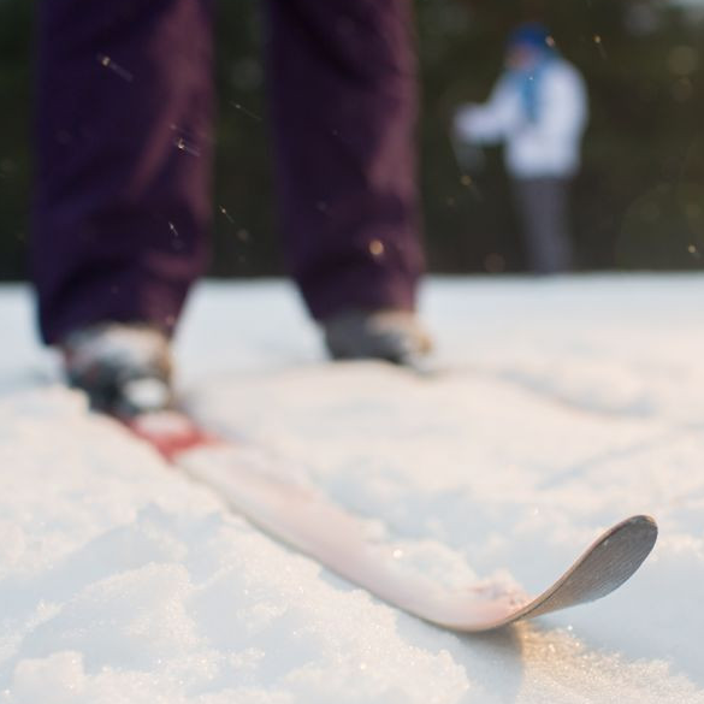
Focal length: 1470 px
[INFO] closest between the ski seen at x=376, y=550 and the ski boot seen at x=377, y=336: The ski
